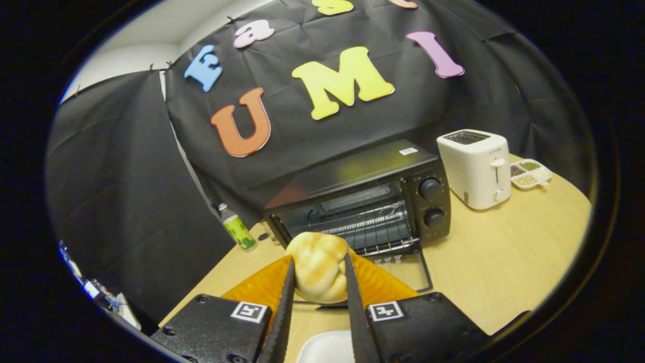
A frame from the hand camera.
pixel <468, 205> vs pixel <201, 273> nearer:
Pixel <468, 205>
pixel <345, 169> observed depth:
38.7 centimetres
viewer distance to pixel <420, 229>:
28.0 centimetres
closer to viewer pixel <235, 312> vs pixel <341, 260>:
Pixel <235, 312>
pixel <345, 169> ↔ pixel <420, 229> distance:
20.1 centimetres
